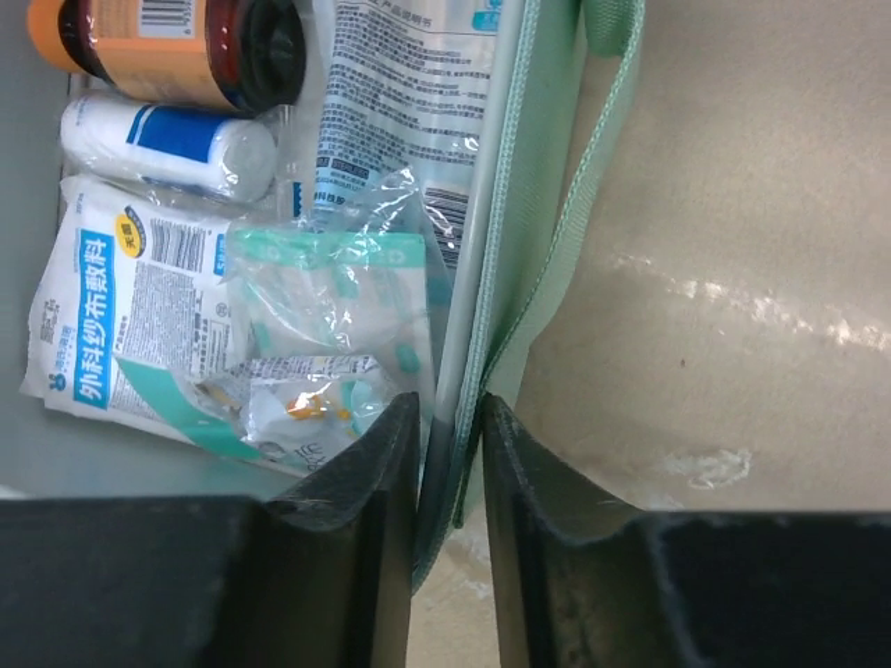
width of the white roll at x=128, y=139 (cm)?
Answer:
2.8 cm
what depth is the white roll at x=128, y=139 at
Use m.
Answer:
0.203 m
